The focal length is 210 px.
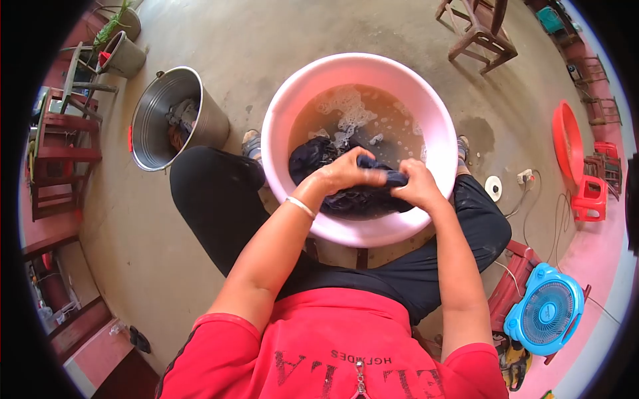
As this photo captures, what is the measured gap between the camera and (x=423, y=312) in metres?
0.41

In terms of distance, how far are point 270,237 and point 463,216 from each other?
0.45 metres

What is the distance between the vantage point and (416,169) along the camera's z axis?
38.0 cm

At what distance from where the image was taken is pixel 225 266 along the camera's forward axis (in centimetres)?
32.5

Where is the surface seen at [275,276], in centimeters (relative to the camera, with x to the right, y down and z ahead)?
(-8.6, 11.2, 29.8)

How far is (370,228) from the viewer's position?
0.60 metres

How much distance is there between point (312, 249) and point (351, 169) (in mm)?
414

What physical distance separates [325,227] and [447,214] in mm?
332

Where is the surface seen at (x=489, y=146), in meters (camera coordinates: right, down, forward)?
(0.784, -0.288, 0.756)

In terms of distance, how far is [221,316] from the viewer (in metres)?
0.18

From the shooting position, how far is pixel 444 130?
54.2 centimetres

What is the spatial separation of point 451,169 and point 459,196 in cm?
8.9

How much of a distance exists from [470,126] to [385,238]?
69.6cm

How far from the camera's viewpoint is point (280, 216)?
31.9cm

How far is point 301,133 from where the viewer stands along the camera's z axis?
63.4 centimetres

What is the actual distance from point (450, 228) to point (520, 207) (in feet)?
3.27

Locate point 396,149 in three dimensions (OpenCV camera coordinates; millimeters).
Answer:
(222, -191, 657)

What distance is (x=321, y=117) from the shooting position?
2.083ft
